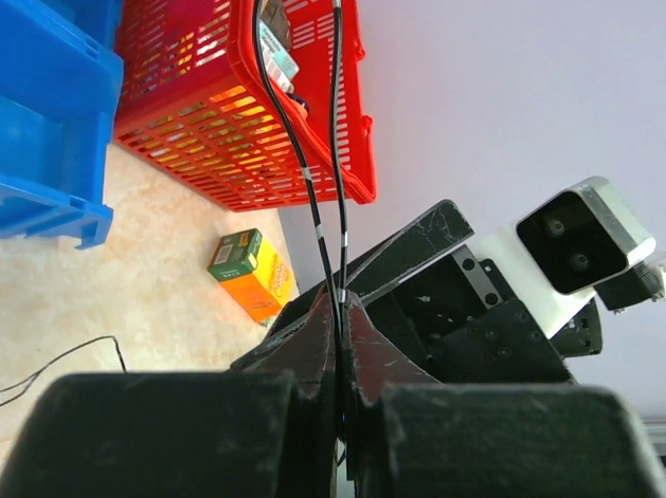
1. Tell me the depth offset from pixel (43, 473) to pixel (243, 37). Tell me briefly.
Close to 32 cm.
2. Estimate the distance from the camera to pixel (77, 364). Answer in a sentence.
The camera is 41 cm from pixel (77, 364).
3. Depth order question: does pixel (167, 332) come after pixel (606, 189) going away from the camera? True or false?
true
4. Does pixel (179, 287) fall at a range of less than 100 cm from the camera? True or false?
true
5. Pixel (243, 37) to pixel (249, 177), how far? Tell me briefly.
Roughly 23 cm in a straight line.
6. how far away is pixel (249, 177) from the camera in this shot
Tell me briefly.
56 cm.
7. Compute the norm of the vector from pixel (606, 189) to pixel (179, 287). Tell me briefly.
roughly 50 cm
